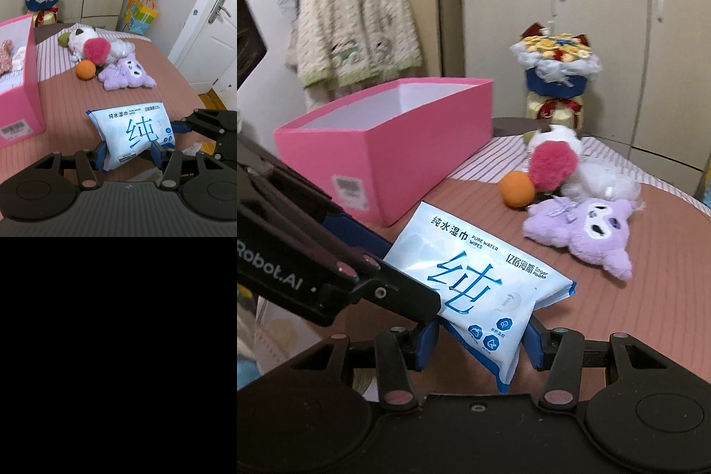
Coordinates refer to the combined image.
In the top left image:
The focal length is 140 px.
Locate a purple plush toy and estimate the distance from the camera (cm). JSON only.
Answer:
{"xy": [126, 76], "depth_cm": 26.6}

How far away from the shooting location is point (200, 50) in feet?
2.319

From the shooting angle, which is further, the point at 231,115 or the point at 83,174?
the point at 231,115

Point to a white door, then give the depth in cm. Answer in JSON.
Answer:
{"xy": [210, 40], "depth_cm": 63.7}

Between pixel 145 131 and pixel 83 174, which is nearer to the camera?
pixel 83 174

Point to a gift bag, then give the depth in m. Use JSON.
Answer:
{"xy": [139, 18], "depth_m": 0.624}

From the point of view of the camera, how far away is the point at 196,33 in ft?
1.879

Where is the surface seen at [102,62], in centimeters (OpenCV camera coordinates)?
(-3.3, -11.5, 26.4)

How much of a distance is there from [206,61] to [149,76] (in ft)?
3.017

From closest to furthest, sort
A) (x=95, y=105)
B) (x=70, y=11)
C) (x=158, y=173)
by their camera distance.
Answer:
(x=158, y=173), (x=95, y=105), (x=70, y=11)

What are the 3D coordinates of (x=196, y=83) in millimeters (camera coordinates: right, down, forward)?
(744, -333, 1110)

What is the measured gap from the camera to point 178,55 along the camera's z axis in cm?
71.0

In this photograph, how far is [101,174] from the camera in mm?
187

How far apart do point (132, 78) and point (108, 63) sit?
7.8 cm

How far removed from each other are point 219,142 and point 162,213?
13.1 cm

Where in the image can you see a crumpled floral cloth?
(0, 60)

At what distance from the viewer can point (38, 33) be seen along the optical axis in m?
0.349

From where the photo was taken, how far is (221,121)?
0.470 feet

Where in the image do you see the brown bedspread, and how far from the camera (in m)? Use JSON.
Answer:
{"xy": [68, 102], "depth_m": 0.239}

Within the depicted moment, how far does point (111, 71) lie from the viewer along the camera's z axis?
0.263m

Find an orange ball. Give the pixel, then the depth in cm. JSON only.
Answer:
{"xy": [86, 72], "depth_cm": 25.4}

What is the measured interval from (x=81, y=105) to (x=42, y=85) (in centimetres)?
10.2

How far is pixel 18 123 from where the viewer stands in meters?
0.145
